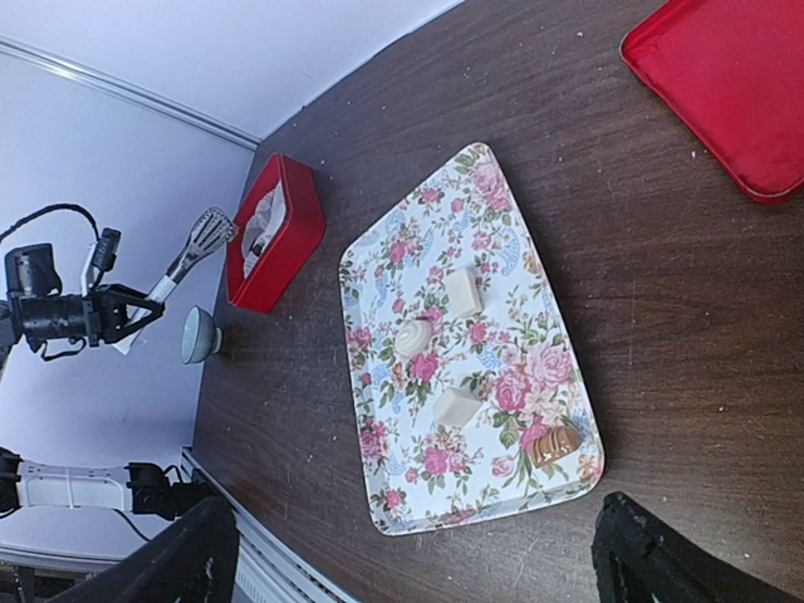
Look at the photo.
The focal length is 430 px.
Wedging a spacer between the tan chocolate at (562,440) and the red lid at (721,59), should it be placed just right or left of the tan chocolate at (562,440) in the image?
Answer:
Right.
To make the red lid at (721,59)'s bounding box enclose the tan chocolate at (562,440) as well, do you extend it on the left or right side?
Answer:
Left.
